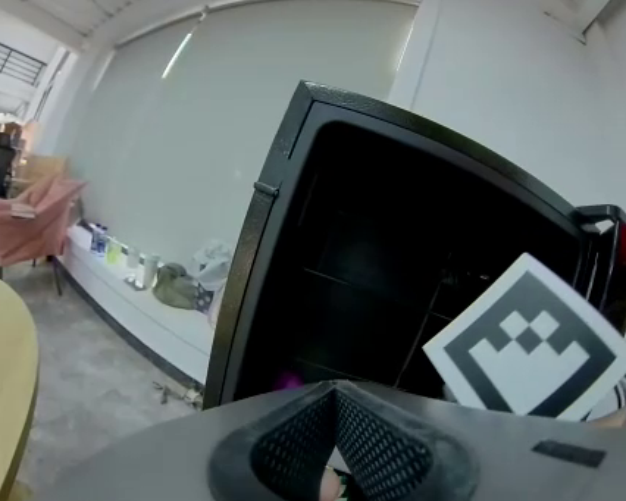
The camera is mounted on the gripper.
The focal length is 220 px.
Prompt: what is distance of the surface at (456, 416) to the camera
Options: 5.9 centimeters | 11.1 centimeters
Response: 5.9 centimeters

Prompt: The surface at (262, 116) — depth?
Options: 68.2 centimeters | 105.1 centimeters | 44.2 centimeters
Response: 105.1 centimeters

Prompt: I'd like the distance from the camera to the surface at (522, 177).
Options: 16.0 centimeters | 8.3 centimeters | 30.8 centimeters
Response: 16.0 centimeters

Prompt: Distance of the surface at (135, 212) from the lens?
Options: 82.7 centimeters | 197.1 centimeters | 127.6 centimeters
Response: 127.6 centimeters

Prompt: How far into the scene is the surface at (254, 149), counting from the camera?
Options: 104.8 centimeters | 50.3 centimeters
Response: 104.8 centimeters

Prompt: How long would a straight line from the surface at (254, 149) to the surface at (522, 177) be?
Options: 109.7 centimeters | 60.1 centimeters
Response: 109.7 centimeters

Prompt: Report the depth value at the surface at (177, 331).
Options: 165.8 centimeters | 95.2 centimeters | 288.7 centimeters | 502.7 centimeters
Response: 95.2 centimeters

